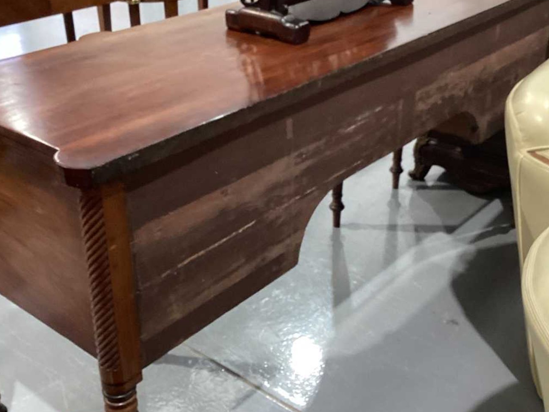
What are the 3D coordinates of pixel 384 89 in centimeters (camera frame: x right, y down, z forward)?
(23, -25, 153)

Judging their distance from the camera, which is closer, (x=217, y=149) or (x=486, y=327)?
(x=217, y=149)

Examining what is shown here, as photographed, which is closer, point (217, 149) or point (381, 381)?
point (217, 149)

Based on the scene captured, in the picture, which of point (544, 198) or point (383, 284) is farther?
point (383, 284)

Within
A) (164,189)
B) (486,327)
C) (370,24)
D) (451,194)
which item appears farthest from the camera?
(451,194)

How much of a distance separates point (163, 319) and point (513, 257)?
5.23 ft

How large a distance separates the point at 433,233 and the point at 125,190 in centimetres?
173

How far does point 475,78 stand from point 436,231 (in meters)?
0.87

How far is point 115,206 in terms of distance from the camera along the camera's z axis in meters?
1.06

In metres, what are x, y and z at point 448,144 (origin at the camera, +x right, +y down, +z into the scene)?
(0.67, -0.24, 2.82)

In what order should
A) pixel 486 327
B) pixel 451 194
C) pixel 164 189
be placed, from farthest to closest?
1. pixel 451 194
2. pixel 486 327
3. pixel 164 189

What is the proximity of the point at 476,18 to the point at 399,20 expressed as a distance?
0.19m

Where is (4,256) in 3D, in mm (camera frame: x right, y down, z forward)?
(-483, 90, 1324)

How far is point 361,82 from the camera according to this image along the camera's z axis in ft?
4.79

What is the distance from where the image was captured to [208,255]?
49.1 inches

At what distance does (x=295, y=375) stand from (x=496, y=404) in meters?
0.52

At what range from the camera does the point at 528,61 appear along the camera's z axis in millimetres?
2120

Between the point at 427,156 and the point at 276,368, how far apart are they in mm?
1257

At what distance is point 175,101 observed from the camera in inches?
48.3

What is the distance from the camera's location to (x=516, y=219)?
4.99 ft

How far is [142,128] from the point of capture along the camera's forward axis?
112 cm

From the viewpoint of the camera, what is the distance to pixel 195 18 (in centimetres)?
174

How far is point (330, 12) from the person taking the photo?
168 centimetres
